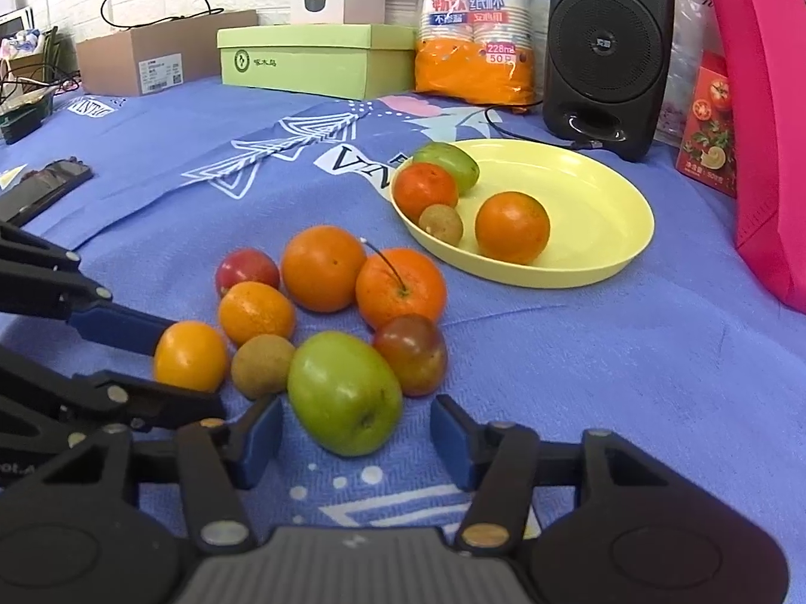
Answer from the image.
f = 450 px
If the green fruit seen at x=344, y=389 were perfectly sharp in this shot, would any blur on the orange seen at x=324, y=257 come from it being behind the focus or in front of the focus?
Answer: behind the focus
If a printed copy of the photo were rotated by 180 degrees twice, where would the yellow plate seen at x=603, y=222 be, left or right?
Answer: right
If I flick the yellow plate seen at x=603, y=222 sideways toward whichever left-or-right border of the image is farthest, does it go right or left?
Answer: left
